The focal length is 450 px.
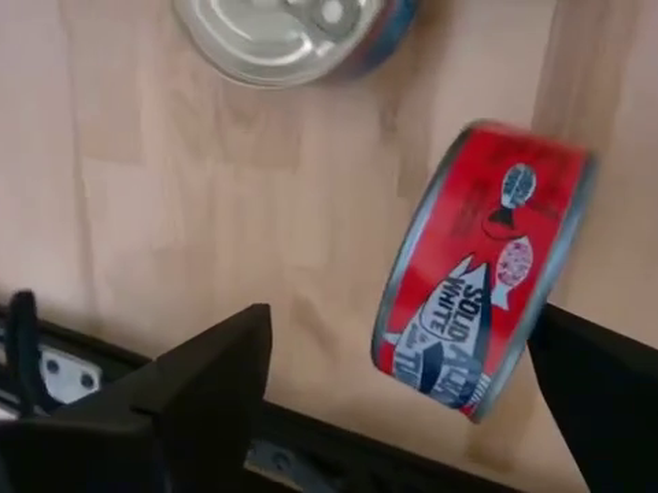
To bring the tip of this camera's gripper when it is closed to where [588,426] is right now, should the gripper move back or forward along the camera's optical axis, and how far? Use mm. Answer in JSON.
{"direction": "back", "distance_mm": 30}

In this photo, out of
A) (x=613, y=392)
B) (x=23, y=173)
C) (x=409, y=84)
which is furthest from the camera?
(x=23, y=173)

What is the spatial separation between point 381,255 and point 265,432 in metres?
0.111

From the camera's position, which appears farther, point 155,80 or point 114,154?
point 114,154

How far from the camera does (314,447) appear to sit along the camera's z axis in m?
0.218

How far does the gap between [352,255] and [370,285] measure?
1.6 cm

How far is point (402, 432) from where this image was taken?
215mm

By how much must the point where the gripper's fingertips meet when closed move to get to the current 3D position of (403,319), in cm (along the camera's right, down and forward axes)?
(0.2, -0.3, -0.3)

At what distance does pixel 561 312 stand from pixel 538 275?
0.035 ft

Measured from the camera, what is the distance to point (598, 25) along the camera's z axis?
0.140 m

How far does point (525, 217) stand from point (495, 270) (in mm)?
13

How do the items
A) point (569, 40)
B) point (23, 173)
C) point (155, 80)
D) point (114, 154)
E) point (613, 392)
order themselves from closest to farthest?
point (613, 392) → point (569, 40) → point (155, 80) → point (114, 154) → point (23, 173)

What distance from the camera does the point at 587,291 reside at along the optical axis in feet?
0.532

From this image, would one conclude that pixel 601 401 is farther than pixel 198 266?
No

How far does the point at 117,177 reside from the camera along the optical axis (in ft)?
0.842

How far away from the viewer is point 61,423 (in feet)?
0.144

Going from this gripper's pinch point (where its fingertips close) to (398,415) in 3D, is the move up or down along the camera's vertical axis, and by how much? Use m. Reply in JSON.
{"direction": "down", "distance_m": 0.063}

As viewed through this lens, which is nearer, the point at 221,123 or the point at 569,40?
the point at 569,40

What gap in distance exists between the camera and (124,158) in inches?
9.87

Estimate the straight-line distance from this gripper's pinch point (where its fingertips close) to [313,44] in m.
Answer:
0.092

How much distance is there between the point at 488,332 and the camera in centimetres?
9.6

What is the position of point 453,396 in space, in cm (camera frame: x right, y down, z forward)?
(3.0, 3.6, 10.5)

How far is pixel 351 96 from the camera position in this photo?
0.184 metres

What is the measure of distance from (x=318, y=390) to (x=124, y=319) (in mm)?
139

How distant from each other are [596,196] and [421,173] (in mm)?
65

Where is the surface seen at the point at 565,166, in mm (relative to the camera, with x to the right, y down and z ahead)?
(53, -18, 96)

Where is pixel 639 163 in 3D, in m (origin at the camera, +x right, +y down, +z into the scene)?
(0.106, -0.028, 0.145)
